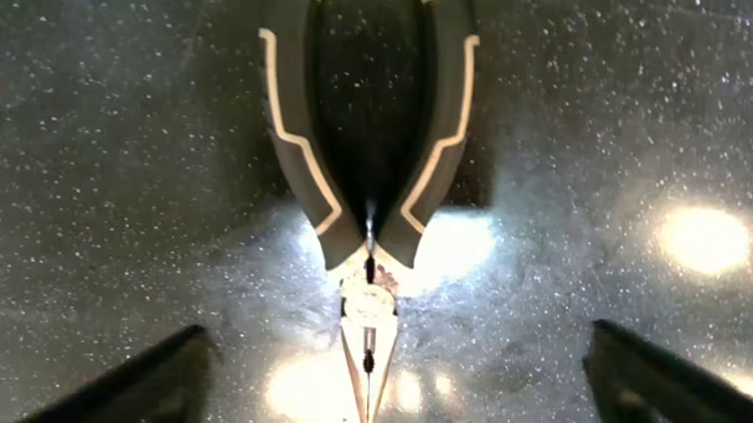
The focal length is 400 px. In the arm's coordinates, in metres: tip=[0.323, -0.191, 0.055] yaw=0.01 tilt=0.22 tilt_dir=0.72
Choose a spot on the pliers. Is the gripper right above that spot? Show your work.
Pliers: at (370, 254)
Spot straight below the gripper: (380, 290)
Error right in the image ≈ -0.003 m
Error up in the image ≈ 0.010 m
Image right, in the arm's axes = (cos(yaw), sin(yaw)) = (cos(0.01), sin(0.01)) = (1.000, 0.010)
Image up, in the arm's axes = (-sin(yaw), cos(yaw)) = (-0.010, 1.000)
Move = error right × image right + error up × image up = -0.003 × (1.000, 0.010) + 0.010 × (-0.010, 1.000) = (-0.003, 0.010) m
Goal = tip + move = (0.323, -0.191) + (-0.003, 0.010) = (0.320, -0.181) m
Length of the move = √((-0.003)² + 0.010²) = 0.010 m
Lined up (within 0.02 m)? 0.010 < 0.02, so yes
